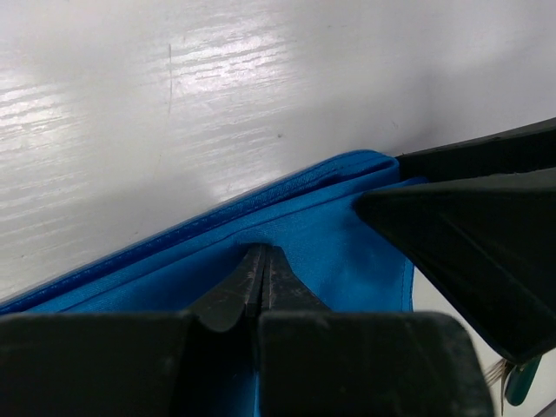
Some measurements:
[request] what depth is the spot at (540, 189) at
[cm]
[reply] 9.5 centimeters.
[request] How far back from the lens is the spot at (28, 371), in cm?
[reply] 3.0 centimeters.
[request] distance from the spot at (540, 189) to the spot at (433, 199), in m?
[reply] 0.032 meters.
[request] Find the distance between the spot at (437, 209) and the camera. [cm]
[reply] 12.2 centimeters.
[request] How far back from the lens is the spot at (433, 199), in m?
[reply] 0.121 meters.
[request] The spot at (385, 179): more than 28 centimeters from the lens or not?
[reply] No.
